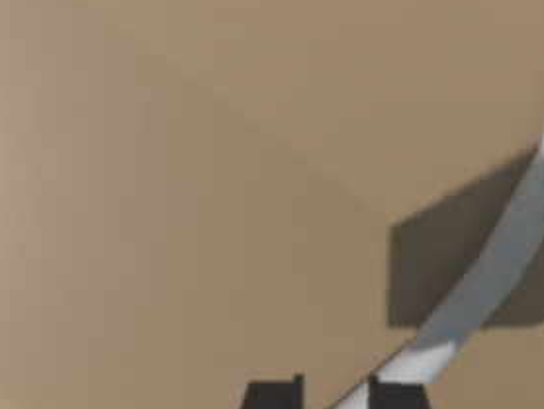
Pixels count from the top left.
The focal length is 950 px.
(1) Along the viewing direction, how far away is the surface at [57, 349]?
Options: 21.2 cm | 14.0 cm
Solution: 14.0 cm
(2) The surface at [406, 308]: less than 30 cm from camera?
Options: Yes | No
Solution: Yes
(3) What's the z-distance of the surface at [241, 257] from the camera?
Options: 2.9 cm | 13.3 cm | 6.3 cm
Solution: 13.3 cm
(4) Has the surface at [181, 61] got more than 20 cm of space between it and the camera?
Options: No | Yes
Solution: No
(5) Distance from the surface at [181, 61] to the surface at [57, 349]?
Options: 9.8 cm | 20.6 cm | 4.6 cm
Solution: 4.6 cm
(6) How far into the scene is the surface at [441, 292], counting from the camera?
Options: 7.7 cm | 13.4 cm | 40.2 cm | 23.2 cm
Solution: 13.4 cm
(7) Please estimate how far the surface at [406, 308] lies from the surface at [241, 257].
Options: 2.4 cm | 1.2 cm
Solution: 2.4 cm
